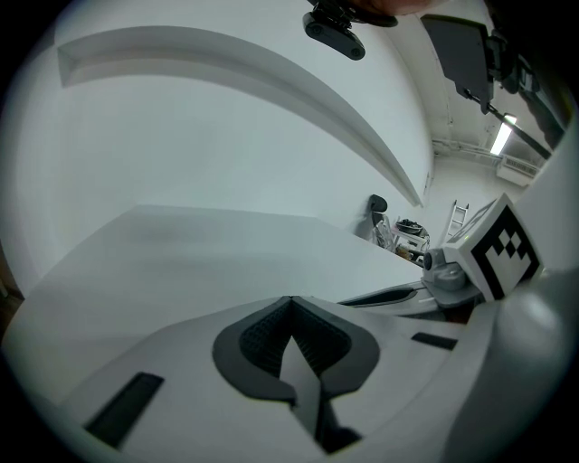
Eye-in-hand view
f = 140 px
Give the 3D distance separating the point at column 164, row 201 and the white table seen at column 199, row 244.
roughly 426 mm

Compare the depth of the point at column 338, row 203 and the point at column 283, row 240. Which is farther?
the point at column 338, row 203

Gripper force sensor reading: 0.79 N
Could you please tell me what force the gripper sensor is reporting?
The gripper sensor is reporting a force of 0.79 N.

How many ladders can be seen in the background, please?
Just one ladder

between the point at column 239, row 274 and the point at column 319, row 107 which is further from camera
the point at column 319, row 107

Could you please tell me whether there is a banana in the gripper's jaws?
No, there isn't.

Which is nearer to us in this shot, the point at column 164, row 201 or the white table seen at column 199, row 244?
the white table seen at column 199, row 244

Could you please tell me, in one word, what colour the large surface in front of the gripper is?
White

